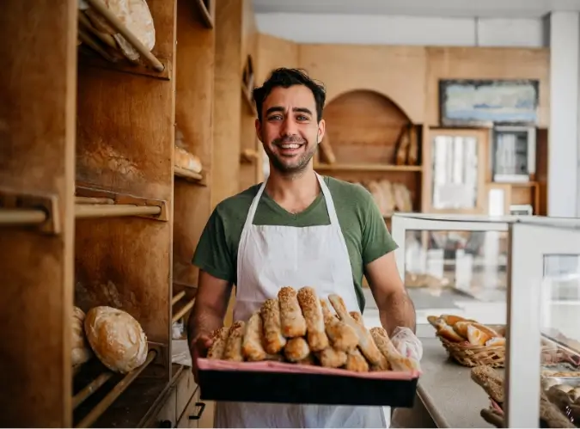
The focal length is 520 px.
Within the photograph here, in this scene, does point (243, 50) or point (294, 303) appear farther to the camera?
point (243, 50)

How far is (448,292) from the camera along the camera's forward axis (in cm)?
366

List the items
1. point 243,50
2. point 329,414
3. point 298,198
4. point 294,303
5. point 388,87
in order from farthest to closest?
point 388,87 → point 243,50 → point 298,198 → point 329,414 → point 294,303

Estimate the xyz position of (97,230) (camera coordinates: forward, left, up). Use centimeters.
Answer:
(162, 59, -5)

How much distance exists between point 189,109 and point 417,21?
2.81 m

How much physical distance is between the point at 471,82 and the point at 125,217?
3.17 meters

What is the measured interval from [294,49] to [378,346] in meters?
3.24

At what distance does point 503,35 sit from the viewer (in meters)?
4.36

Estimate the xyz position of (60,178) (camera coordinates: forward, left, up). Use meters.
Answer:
(0.94, 0.41, 0.06)

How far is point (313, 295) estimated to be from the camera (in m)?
1.22

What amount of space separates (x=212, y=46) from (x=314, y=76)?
1.77 metres

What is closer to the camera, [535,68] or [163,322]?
[163,322]

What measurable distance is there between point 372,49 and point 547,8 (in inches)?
58.2

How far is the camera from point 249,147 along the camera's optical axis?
360 centimetres

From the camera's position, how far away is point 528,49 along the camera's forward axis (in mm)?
4023

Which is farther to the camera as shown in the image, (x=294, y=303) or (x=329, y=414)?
(x=329, y=414)

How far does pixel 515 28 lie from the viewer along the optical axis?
4.37 metres

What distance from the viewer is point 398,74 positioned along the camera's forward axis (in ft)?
13.0

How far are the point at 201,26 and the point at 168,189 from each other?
3.28ft

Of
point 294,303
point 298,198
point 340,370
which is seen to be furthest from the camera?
point 298,198

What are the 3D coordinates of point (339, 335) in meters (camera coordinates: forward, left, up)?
(1.01, -0.10, -0.23)

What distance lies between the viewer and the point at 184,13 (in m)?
2.23

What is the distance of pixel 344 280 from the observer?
1696 millimetres
